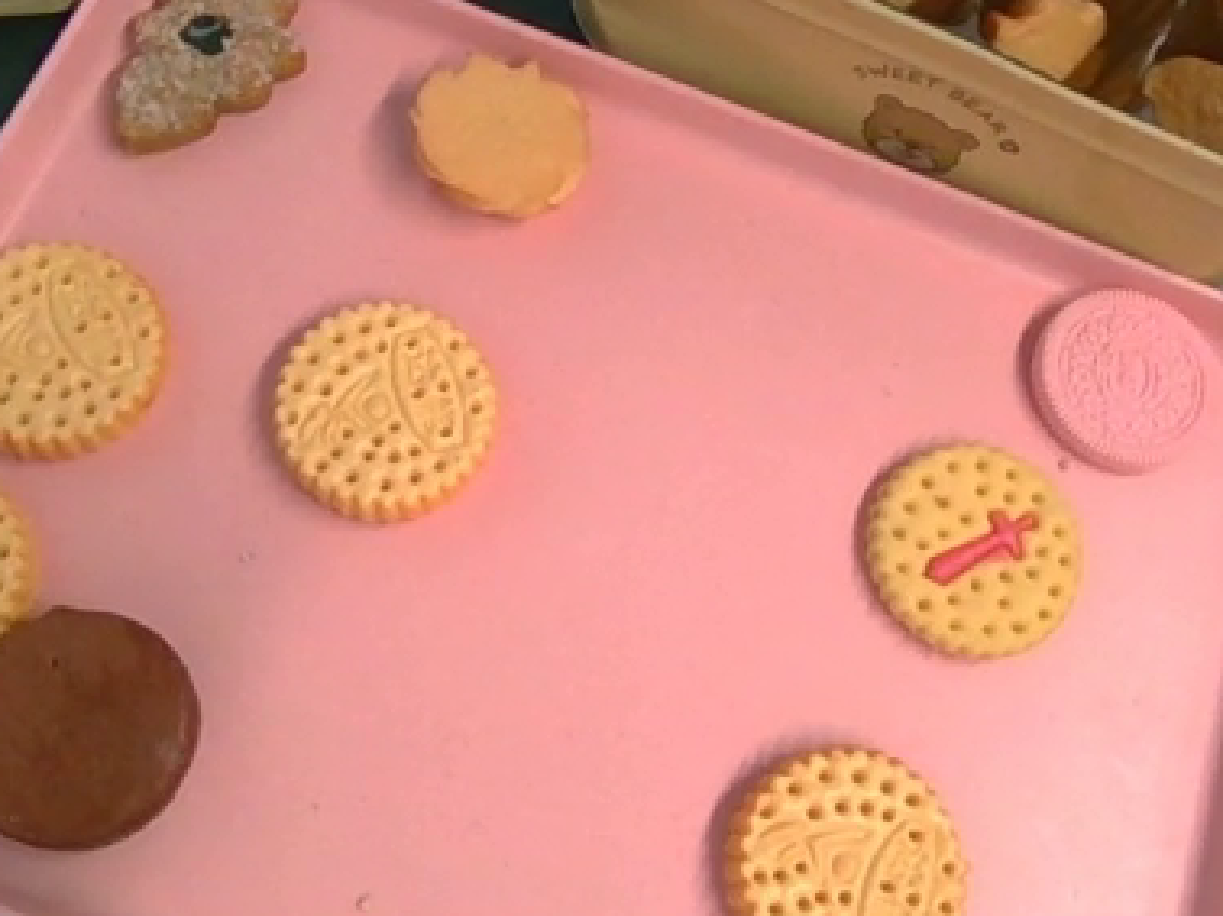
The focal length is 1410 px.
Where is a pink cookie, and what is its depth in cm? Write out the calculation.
Location: (1114, 347)
Opposite edges: (1117, 292), (1117, 470)
Size in pixels = 470 - 292 = 178 px
Actual size: about 4.3 cm
Depth = focal length * actual size / size in pixels = 1410 * 4.3 / 178 = 34.1 cm
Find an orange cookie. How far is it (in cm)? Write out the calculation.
Location: (496, 114)
Opposite edges: (414, 120), (588, 155)
Size in pixels = sqrt((588 - 414)^2 + (155 - 120)^2) = 177 px
Actual size: about 4.0 cm
Depth = focal length * actual size / size in pixels = 1410 * 4.0 / 177 = 31.9 cm
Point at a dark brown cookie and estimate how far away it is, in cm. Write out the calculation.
Location: (76, 697)
Opposite edges: (76, 610), (76, 849)
Size in pixels = 849 - 610 = 239 px
Actual size: about 4.3 cm
Depth = focal length * actual size / size in pixels = 1410 * 4.3 / 239 = 25.4 cm
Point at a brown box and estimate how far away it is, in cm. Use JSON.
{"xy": [713, 8], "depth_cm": 31.7}
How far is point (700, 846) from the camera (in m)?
0.283
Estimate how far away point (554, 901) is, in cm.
27.5
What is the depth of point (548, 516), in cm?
30.3
